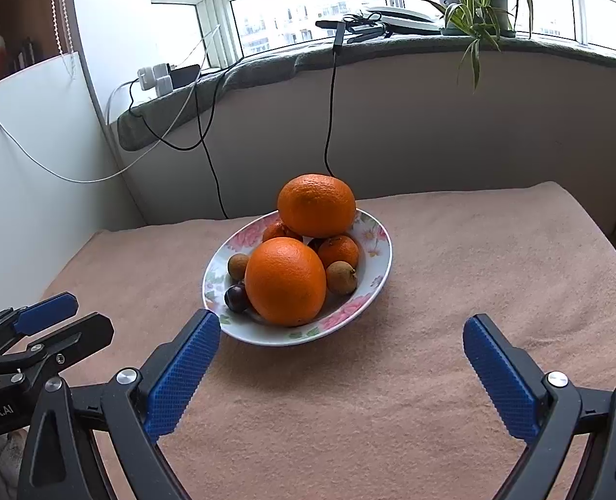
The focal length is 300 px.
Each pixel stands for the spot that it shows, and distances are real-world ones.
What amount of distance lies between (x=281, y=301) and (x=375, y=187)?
1.152 feet

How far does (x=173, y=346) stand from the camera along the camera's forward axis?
0.088 meters

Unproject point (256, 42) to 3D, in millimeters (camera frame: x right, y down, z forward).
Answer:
(-246, -876, 1044)

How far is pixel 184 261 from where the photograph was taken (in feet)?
1.199

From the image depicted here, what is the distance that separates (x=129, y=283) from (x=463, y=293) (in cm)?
40.1

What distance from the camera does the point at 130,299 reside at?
33.4 cm

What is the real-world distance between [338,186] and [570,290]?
9.25 inches

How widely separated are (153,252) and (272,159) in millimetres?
252

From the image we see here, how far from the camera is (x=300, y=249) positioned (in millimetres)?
229

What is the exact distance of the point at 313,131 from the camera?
0.459 m

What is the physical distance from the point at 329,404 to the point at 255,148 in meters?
0.429

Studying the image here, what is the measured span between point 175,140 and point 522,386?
1.969 feet

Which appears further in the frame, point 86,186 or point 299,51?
point 86,186

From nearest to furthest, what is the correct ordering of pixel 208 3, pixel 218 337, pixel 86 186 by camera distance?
pixel 218 337 → pixel 86 186 → pixel 208 3

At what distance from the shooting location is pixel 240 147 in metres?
0.497

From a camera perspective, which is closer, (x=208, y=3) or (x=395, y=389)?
(x=395, y=389)

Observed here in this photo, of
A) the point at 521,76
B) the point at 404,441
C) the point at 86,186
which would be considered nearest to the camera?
the point at 404,441

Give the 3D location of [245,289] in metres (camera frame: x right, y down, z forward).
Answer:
(-0.053, 0.033, 0.248)

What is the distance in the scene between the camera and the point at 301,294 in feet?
0.706

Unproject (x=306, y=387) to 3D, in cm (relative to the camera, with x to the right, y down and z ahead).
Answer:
(-0.3, 10.0, 20.2)

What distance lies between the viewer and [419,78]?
14.82 inches

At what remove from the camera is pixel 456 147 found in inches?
17.00
